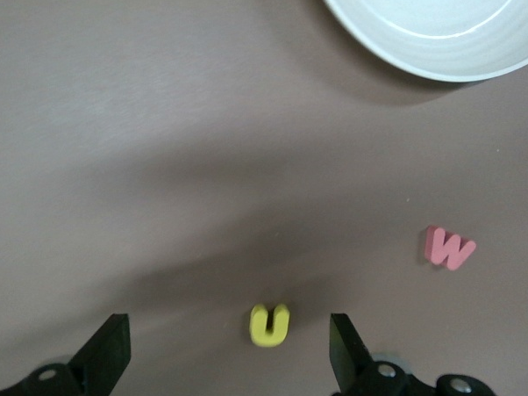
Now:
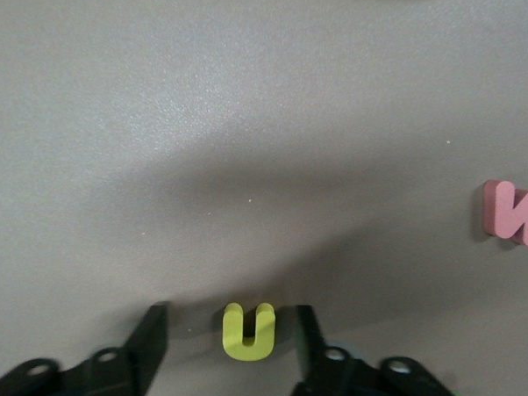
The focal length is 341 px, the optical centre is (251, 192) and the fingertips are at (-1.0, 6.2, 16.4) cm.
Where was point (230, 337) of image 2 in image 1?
[256, 329]
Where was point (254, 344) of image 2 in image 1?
[273, 335]
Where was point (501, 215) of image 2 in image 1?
[435, 249]
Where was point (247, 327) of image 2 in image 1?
[268, 322]
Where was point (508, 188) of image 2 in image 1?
[441, 232]
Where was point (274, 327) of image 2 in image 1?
[287, 323]
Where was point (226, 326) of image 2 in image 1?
[254, 320]
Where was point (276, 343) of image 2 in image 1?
[287, 334]
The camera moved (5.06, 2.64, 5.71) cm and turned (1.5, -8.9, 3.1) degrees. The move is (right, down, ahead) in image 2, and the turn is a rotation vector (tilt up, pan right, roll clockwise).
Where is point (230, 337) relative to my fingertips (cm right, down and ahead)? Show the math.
In image 1: (256, 329)
Lens distortion: small
Corrected for the turn = (256, 329) rotated by (-1.5, 8.9, -3.1) degrees = (318, 340)
Shift in x = 318 - 230 = 88 px
Pixels from centre = 318 - 251 = 67 px
Depth = (focal length · move right - pixels from centre · move ahead) / shift = (341 · 5.06 - 67 · 5.71) / 88 = (1725.46 - 382.57) / 88 = 1342.89 / 88 = 15.3 cm
Right of the camera = (x - centre x) · depth / focal length = (230 - 251) · 15.3 / 341 = -0.9 cm
Down from the camera = (y - centre y) · depth / focal length = (337 - 192) · 15.3 / 341 = 6.5 cm
Offset = (right, down, depth) - fingertips = (-0.9, 6.5, 15.3) - (-1.0, 6.2, 16.4) = (0.1, 0.3, -1.1) cm
Between the fingers? yes
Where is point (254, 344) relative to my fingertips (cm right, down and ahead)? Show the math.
In image 1: (273, 335)
Lens distortion: small
Corrected for the turn = (273, 335) rotated by (-1.5, 8.9, -3.1) degrees = (336, 346)
Shift in x = 336 - 254 = 82 px
Pixels from centre = 336 - 251 = 85 px
Depth = (focal length · move right - pixels from centre · move ahead) / shift = (341 · 5.06 - 85 · 5.71) / 82 = (1725.46 - 485.35) / 82 = 1240.11 / 82 = 15.1 cm
Right of the camera = (x - centre x) · depth / focal length = (254 - 251) · 15.1 / 341 = 0.1 cm
Down from the camera = (y - centre y) · depth / focal length = (344 - 192) · 15.1 / 341 = 6.7 cm
Offset = (right, down, depth) - fingertips = (0.1, 6.7, 15.1) - (-1.0, 6.2, 16.4) = (1.1, 0.5, -1.3) cm
Between the fingers? yes
